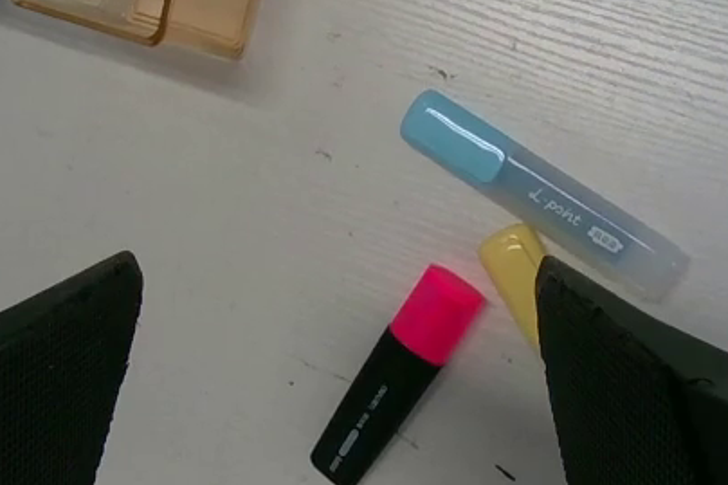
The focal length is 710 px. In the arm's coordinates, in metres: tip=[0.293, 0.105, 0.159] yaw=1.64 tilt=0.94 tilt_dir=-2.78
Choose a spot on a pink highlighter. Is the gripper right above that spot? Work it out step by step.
Pink highlighter: at (427, 330)
Going straight down, the gripper lands at: (482, 234)
Error right in the image ≈ -0.019 m
Error up in the image ≈ -0.038 m
Image right, in the arm's axes = (cos(yaw), sin(yaw)) = (cos(1.64), sin(1.64)) = (-0.069, 0.998)
Image up, in the arm's axes = (-sin(yaw), cos(yaw)) = (-0.998, -0.069)
Move = error right × image right + error up × image up = -0.019 × (-0.069, 0.998) + (-0.038) × (-0.998, -0.069) = (0.039, -0.016) m
Target = tip + move = (0.293, 0.105) + (0.039, -0.016) = (0.332, 0.089) m
Distance to move = √(0.039² + (-0.016)²) = 0.042 m
Lined up (within 0.02 m)? 0.042 ≥ 0.02, so no
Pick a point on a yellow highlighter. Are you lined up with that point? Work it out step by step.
Yellow highlighter: at (512, 255)
Going straight down, the gripper lands at: (482, 234)
Error right in the image ≈ 0.014 m
Error up in the image ≈ -0.007 m
Image right, in the arm's axes = (cos(yaw), sin(yaw)) = (cos(1.64), sin(1.64)) = (-0.069, 0.998)
Image up, in the arm's axes = (-sin(yaw), cos(yaw)) = (-0.998, -0.069)
Move = error right × image right + error up × image up = 0.014 × (-0.069, 0.998) + (-0.007) × (-0.998, -0.069) = (0.006, 0.014) m
Target = tip + move = (0.293, 0.105) + (0.006, 0.014) = (0.299, 0.119) m
Distance to move = √(0.006² + 0.014²) = 0.015 m
Lined up (within 0.02 m)? 0.015 < 0.02, so yes
